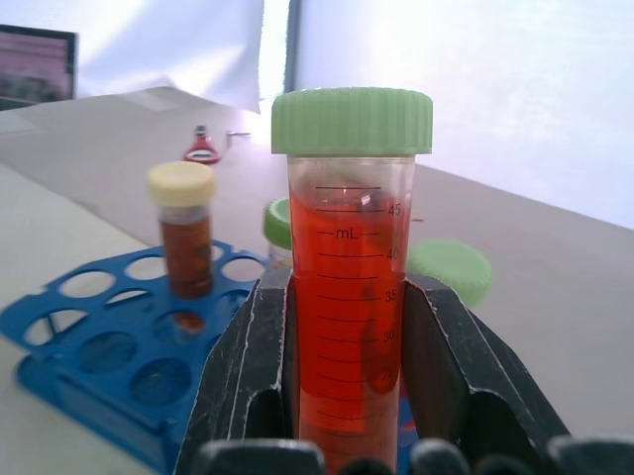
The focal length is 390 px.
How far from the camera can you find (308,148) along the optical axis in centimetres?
7.6

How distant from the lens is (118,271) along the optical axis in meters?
0.24

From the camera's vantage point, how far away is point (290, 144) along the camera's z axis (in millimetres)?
78

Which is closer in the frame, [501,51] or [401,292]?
[401,292]

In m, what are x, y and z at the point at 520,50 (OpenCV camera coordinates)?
(0.364, -0.326, 0.675)

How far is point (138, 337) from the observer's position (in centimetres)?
19.9

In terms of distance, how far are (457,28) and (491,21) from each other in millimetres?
60

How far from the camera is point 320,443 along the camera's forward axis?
94 millimetres

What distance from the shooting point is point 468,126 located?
76.7 centimetres

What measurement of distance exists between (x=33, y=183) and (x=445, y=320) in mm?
488

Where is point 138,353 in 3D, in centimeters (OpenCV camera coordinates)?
(-8.6, 5.7, 19.0)

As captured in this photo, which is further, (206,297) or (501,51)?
(501,51)

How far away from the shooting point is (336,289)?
8.2 centimetres

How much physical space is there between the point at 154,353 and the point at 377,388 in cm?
14.1

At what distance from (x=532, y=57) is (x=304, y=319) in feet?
2.53

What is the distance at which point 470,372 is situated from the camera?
0.198ft

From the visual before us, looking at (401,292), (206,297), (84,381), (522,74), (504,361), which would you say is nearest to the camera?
(504,361)
